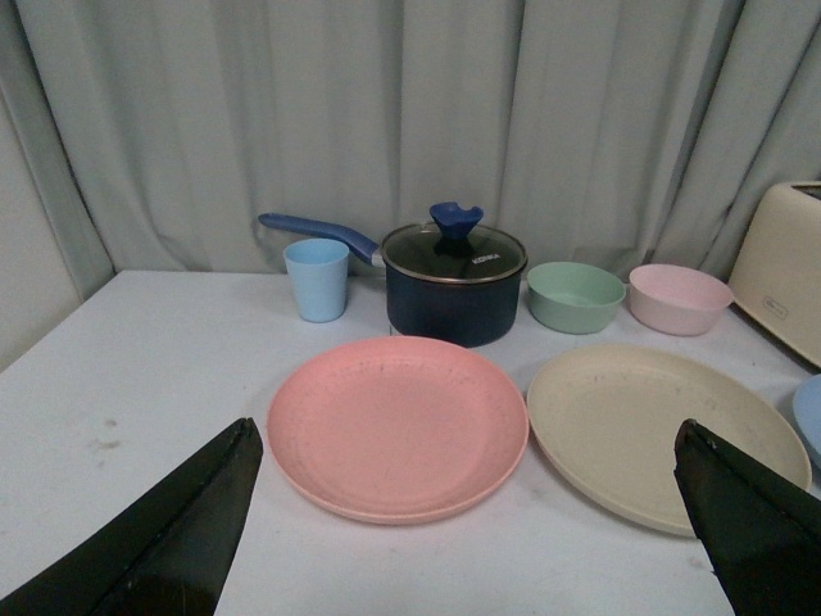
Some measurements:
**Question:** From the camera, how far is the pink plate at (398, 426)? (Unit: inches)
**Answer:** about 18.2 inches

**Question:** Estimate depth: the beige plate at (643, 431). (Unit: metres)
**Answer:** about 0.461 metres

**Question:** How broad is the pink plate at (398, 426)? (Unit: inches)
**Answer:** about 8.6 inches

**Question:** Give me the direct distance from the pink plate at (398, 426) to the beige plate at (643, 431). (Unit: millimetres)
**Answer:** about 222 millimetres

